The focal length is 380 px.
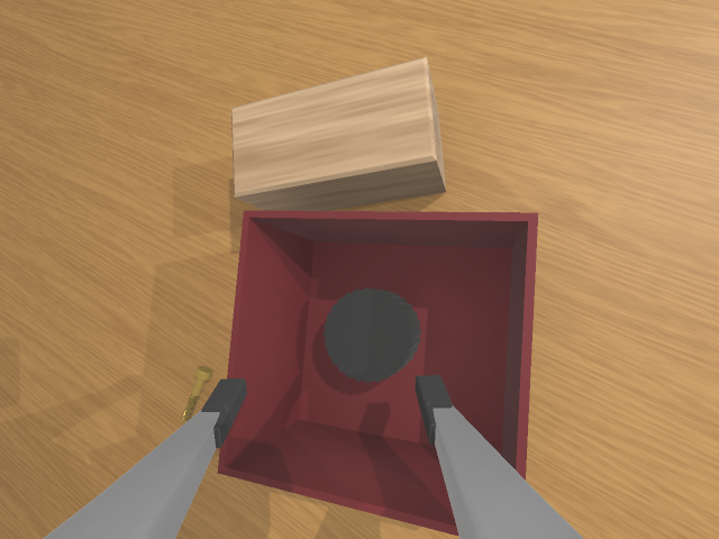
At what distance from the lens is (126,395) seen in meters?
0.243

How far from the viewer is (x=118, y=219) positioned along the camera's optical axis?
0.258m

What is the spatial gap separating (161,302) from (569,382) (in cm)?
23.2

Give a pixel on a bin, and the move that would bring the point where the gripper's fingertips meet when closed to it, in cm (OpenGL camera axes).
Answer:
(381, 422), offset (2.1, -3.4, -5.0)

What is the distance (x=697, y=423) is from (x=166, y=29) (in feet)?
1.204

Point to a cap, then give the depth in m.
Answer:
[371, 334], 0.170 m

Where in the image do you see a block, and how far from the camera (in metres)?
[340, 143], 0.160 metres

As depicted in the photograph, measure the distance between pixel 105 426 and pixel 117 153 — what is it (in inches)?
7.21

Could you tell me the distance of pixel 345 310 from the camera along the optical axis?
6.87 inches

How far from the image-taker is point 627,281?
0.542ft

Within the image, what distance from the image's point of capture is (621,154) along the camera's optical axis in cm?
17.0

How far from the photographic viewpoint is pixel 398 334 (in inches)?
6.55

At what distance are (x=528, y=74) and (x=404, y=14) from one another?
76 millimetres

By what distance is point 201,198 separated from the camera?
0.238m

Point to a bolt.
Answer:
[197,391]

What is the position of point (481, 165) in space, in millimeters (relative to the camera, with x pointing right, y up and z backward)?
(60, 52, -188)

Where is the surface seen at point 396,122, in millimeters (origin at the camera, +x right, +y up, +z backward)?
(15, 59, -153)

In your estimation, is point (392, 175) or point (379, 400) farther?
point (379, 400)

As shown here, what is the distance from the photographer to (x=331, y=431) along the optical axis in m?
0.189

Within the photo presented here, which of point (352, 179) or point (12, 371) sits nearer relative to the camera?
point (352, 179)
